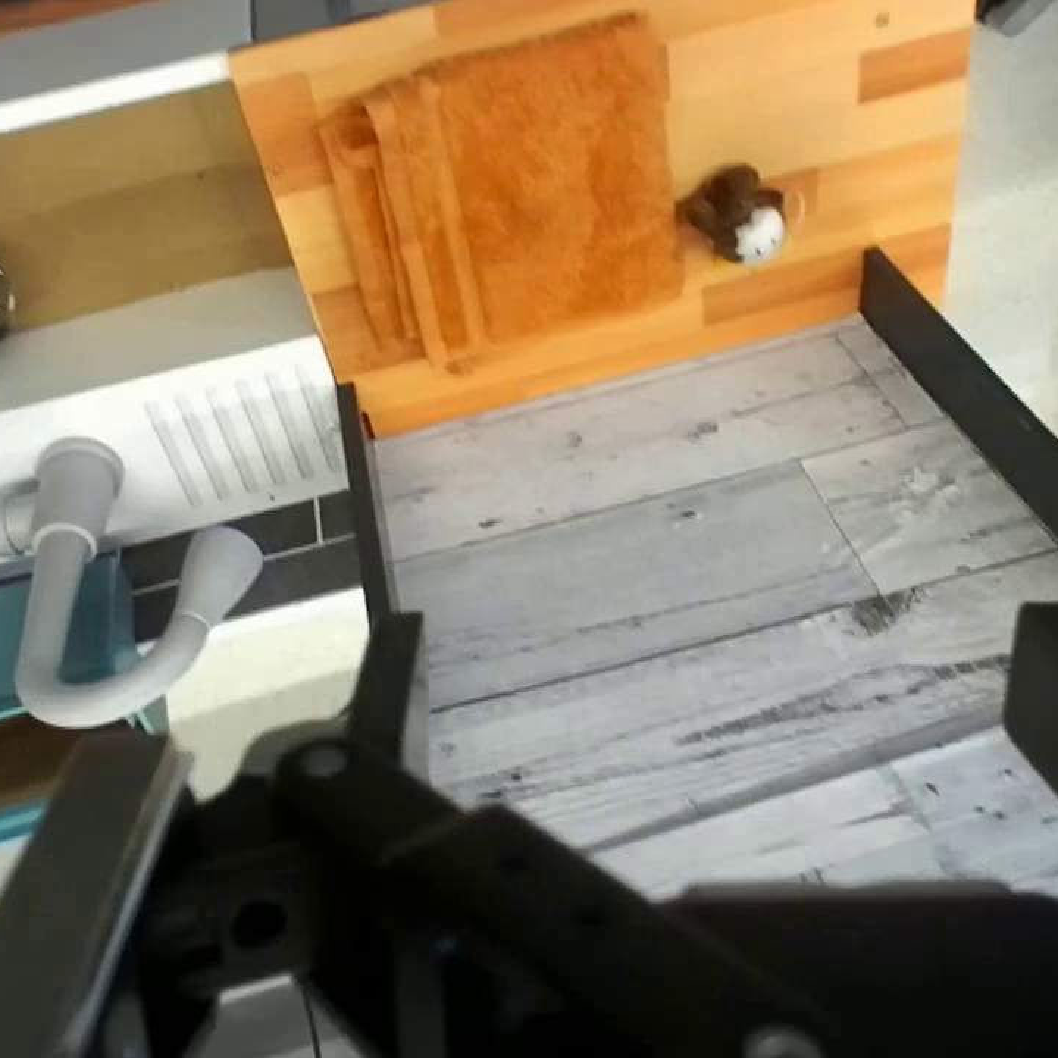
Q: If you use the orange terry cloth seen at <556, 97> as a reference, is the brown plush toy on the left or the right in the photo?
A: right
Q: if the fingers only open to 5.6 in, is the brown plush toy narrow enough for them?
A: yes
